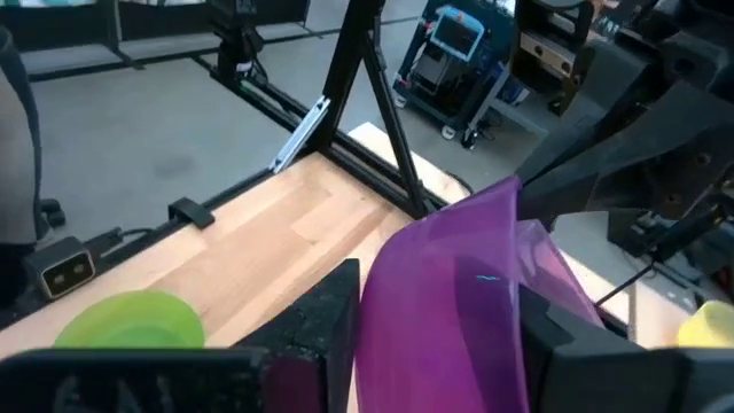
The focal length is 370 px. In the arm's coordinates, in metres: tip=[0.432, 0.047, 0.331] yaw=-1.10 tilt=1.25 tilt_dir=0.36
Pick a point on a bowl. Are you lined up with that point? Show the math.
Bowl: pixel (459, 288)
Where the gripper would land if lowered straight down: below the image
Gap right in the image ≈ 0.003 m
Gap up in the image ≈ -0.021 m (measured in the arm's xy plane; from this camera angle, the point appears above the landing spot)
Image right, in the arm's axes = (cos(yaw), sin(yaw)) = (cos(-1.10), sin(-1.10)) = (0.454, -0.891)
Image up, in the arm's axes = (-sin(yaw), cos(yaw)) = (0.891, 0.454)
Move = gap right · image right + gap up · image up = 0.003 · (0.454, -0.891) + (-0.021) · (0.891, 0.454) = (-0.017, -0.012) m
Target = tip + move = (0.432, 0.047) + (-0.017, -0.012) = (0.415, 0.035) m
Length of the move = √((-0.017)² + (-0.012)²) = 0.021 m
Lined up (within 0.02 m)? 0.021 ≥ 0.02, so no
